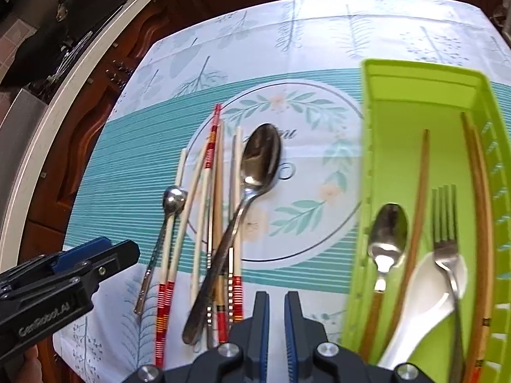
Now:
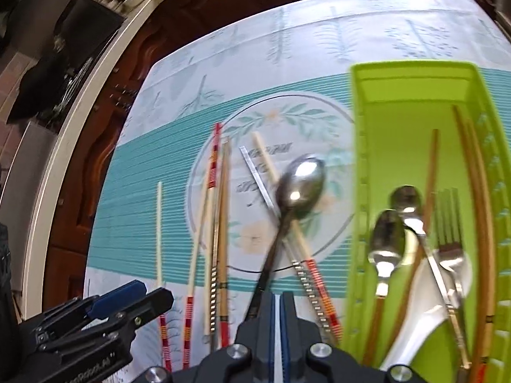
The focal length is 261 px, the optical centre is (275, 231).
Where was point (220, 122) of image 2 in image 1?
[221, 103]
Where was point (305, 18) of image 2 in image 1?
[318, 11]
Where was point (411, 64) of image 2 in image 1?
[424, 66]
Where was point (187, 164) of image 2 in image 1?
[182, 143]
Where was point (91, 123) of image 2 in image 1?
[83, 96]
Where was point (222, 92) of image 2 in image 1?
[225, 73]
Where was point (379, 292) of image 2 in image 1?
[377, 287]
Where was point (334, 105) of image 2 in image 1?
[343, 97]
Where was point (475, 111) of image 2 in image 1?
[481, 118]
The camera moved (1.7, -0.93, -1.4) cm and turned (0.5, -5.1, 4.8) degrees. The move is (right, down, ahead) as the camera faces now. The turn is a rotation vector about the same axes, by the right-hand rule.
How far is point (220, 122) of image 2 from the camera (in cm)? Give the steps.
Match in image 1: (221, 103)
Lens distortion: too large to triangulate
Depth ≈ 30.1 cm
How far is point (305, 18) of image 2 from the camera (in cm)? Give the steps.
Match in image 1: (318, 11)
Lens distortion: too large to triangulate
Depth ≈ 30.0 cm
